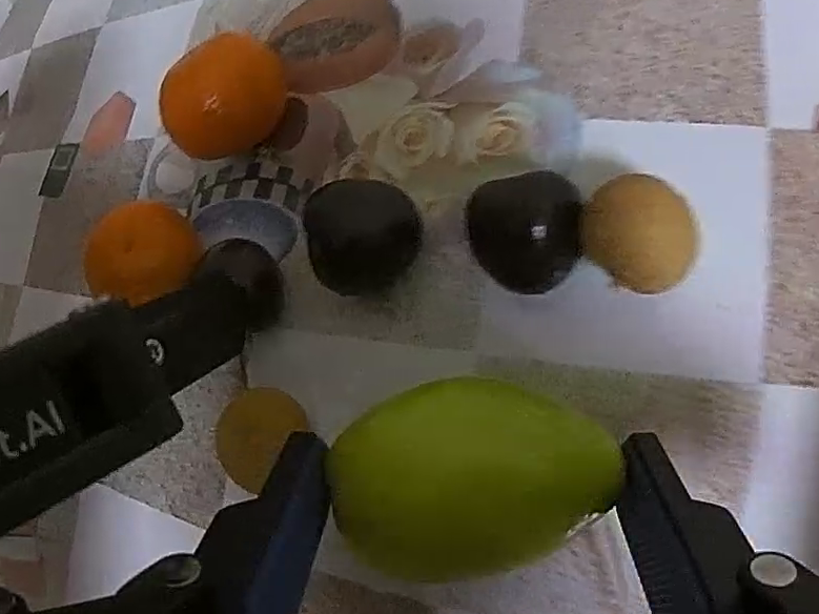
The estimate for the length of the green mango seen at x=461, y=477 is 4.9 centimeters.
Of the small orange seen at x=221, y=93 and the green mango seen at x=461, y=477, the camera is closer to the green mango.
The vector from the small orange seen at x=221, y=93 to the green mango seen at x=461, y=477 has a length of 12.7 centimeters.
